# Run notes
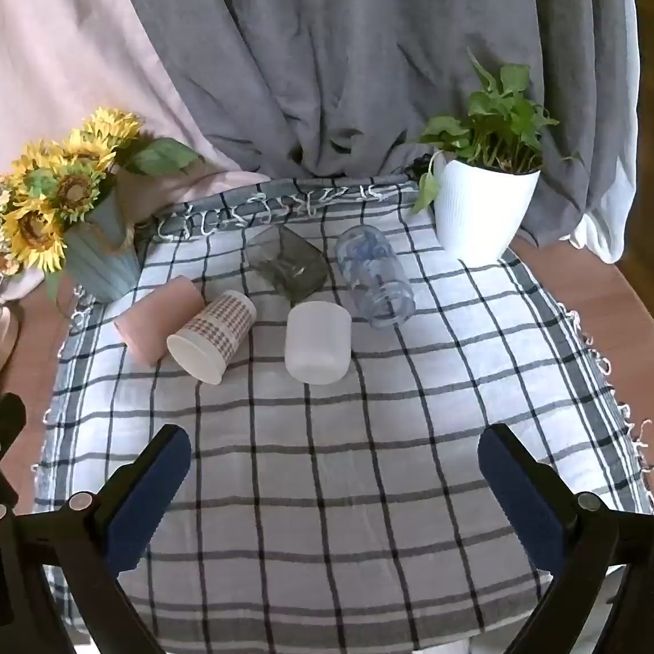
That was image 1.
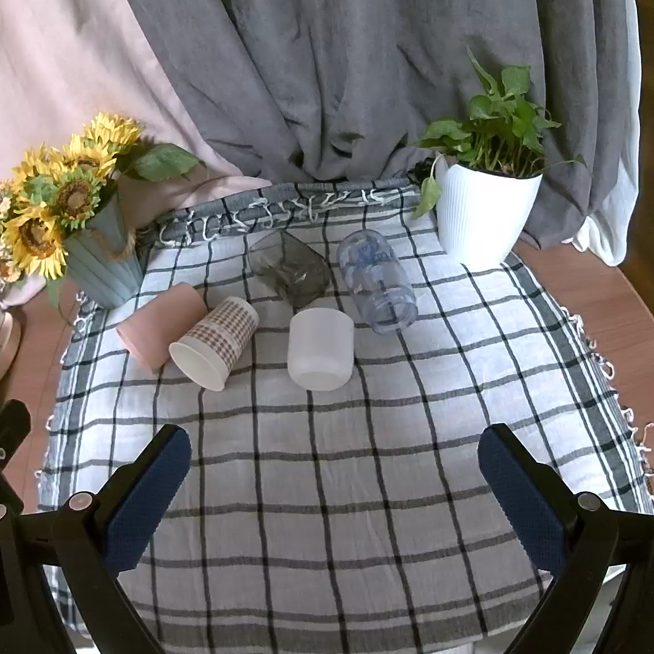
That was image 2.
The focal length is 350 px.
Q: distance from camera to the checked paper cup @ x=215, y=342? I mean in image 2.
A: Estimated at 34.1 centimetres.
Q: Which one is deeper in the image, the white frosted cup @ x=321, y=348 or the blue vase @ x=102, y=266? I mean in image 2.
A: The more distant is the blue vase.
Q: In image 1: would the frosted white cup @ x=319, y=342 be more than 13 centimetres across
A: no
